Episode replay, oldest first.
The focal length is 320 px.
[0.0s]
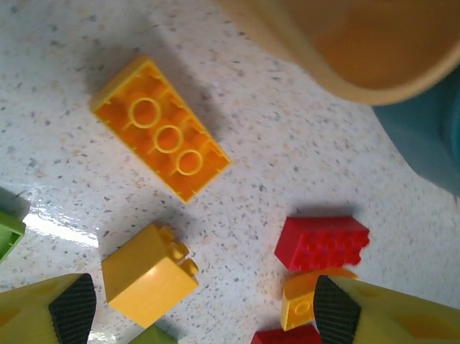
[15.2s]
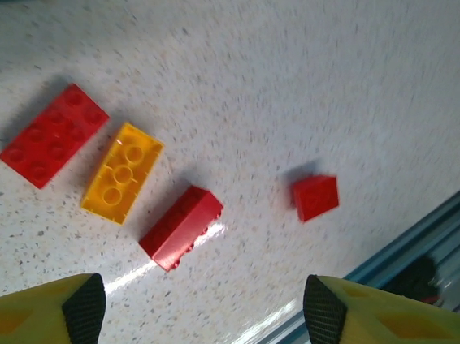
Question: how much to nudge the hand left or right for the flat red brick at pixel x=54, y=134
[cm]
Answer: left 9.3

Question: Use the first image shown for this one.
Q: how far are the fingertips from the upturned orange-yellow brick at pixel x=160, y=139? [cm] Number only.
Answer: 7.4

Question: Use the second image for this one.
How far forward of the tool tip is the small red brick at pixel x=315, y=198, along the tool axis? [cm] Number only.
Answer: 18.3

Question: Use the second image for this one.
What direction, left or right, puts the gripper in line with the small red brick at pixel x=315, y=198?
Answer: right

